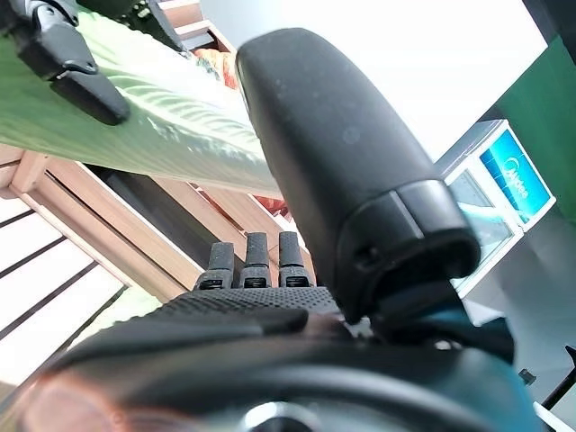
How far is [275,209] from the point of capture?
0.54 metres

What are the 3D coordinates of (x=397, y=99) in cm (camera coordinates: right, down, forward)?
(50.0, -48.6, 120.7)

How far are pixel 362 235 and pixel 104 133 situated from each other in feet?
0.66

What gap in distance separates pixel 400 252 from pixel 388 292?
1.2 centimetres

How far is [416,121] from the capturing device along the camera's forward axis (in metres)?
1.23

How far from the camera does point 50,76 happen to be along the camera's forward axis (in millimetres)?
155

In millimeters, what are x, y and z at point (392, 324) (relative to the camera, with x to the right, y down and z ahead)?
(23, 24, 57)

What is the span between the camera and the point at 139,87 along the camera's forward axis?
188 mm

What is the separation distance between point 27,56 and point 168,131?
0.08 metres

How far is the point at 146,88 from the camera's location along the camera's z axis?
0.622ft

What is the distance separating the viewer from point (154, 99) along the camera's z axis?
19.0 cm

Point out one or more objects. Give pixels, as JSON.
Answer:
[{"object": "cabbage", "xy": [162, 108]}]

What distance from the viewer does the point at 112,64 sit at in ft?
0.61

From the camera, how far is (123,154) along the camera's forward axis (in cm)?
19.6
